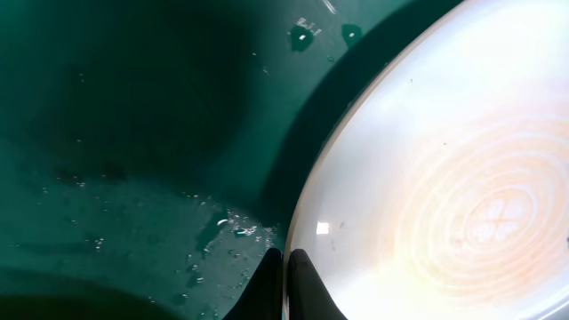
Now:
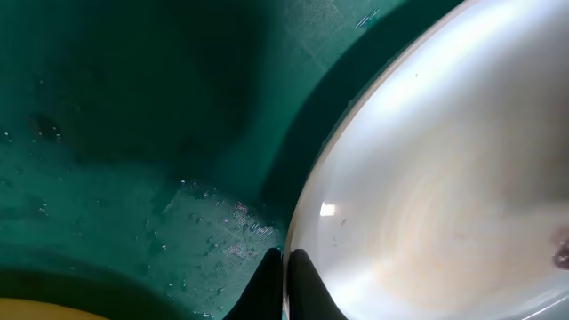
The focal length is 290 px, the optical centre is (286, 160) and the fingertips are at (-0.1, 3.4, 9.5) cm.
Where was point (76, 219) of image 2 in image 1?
[127, 254]
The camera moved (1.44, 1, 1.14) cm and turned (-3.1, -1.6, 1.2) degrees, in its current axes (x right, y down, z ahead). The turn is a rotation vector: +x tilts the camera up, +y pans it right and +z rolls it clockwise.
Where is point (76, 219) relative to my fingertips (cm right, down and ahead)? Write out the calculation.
In image 1: (127, 254)
Lens distortion: small
Without the rotation = (127, 254) rotated by (3.1, 1.6, -1.2) degrees = (142, 239)
Parallax in x = 142 - 76 = 66 px
Pixels from centre = 142 - 286 = -144 px
Depth = (focal length · move right - pixels from centre · move ahead) / parallax = (290 · 1.44 - (-144) · 1.14) / 66 = (417.6 - (-164.16)) / 66 = 581.76 / 66 = 8.8 cm
Right of the camera = (x - centre x) · depth / focal length = (76 - 286) · 8.8 / 290 = -6.4 cm
Down from the camera = (y - centre y) · depth / focal length = (219 - 160) · 8.8 / 290 = 1.8 cm
Offset = (right, down, depth) - fingertips = (-6.4, 1.8, 8.8) - (-0.1, 3.4, 9.5) = (-6.3, -1.6, -0.7) cm
Is that point where the fingertips would close? no
